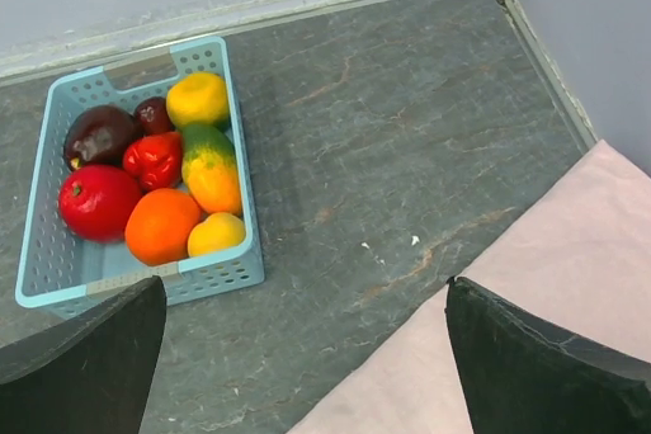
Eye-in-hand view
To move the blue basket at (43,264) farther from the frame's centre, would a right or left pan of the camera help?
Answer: right
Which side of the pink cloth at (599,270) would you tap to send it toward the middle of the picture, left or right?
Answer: right
